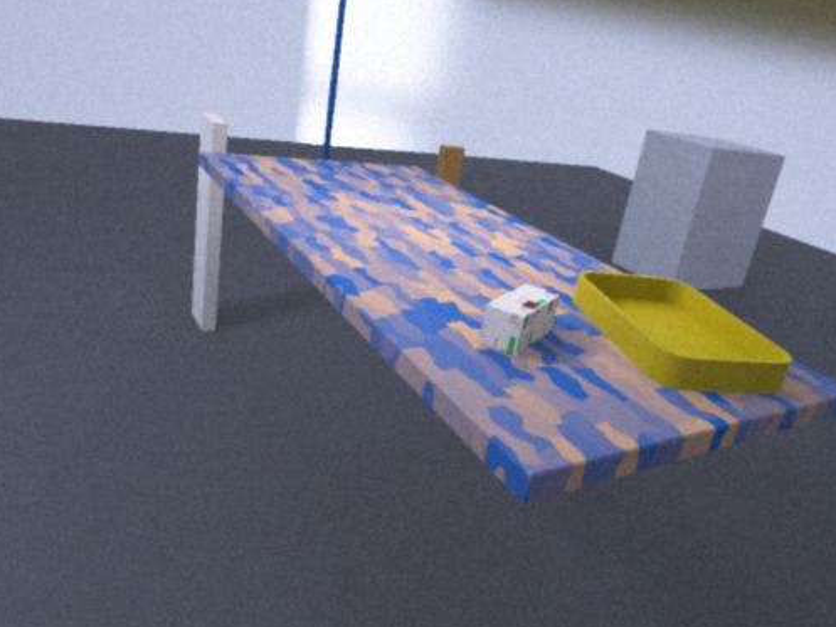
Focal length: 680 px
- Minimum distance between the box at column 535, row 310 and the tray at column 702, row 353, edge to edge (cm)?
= 7.5
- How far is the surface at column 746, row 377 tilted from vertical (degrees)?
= 0
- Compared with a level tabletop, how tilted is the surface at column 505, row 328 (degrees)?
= 90
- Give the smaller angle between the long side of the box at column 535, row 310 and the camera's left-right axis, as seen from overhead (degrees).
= 57
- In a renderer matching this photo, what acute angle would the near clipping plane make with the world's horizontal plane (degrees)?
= 68
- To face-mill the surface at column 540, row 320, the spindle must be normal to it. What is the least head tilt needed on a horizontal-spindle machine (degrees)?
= 1
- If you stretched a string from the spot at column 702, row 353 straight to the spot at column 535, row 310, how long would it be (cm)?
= 24.6
